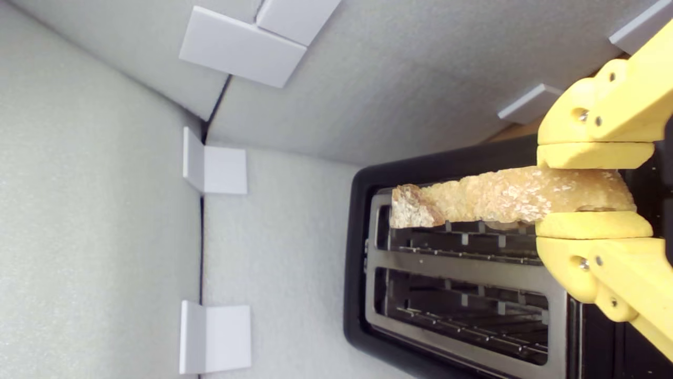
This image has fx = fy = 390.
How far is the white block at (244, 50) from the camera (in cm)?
40.0
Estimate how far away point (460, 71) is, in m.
0.487
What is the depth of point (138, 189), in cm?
41.2
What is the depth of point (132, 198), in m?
0.401
